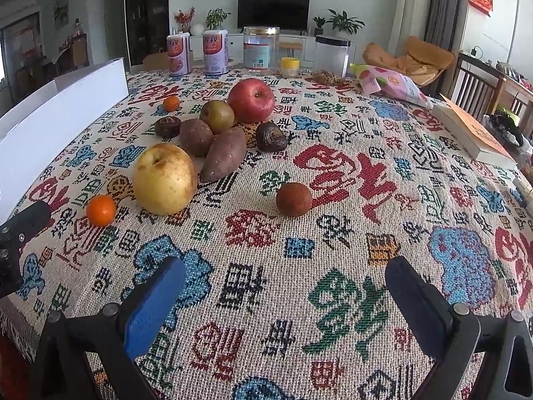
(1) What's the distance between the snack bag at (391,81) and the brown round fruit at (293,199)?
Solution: 44.3 cm
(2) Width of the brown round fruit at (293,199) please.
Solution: 3.2 cm
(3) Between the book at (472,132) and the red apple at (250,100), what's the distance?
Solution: 39.6 cm
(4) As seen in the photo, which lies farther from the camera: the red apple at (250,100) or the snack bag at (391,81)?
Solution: the snack bag
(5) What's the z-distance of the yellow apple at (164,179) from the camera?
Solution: 17.5 cm
